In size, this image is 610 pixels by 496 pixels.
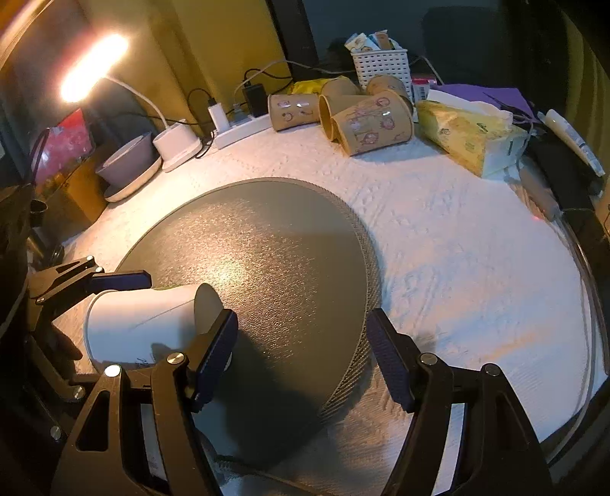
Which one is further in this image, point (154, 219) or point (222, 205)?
point (154, 219)

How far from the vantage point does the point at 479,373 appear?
62 mm

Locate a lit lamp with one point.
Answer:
[93,67]

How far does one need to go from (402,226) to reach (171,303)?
17.1 centimetres

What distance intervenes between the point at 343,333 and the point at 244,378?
6.8 centimetres

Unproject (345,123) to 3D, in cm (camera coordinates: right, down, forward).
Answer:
(4.8, -13.9, 23.0)

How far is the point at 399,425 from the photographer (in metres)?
0.091

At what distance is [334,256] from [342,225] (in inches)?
1.27

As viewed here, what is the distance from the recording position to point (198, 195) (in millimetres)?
307

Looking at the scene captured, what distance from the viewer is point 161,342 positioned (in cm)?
9.6

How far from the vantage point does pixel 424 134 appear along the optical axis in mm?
247

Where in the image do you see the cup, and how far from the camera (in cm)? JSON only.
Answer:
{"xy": [145, 324], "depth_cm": 9.8}

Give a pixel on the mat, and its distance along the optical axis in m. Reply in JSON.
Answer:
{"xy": [267, 275], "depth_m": 0.178}

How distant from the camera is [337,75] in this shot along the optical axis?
39.7 cm

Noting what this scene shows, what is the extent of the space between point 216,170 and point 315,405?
1.150ft

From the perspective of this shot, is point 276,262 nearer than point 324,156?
Yes

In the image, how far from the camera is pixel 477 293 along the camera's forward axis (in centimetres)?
12.2

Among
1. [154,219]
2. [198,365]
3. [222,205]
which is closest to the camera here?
[198,365]

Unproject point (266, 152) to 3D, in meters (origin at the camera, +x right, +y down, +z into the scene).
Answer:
(-0.055, -0.151, 0.339)

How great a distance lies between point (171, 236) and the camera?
0.827 feet
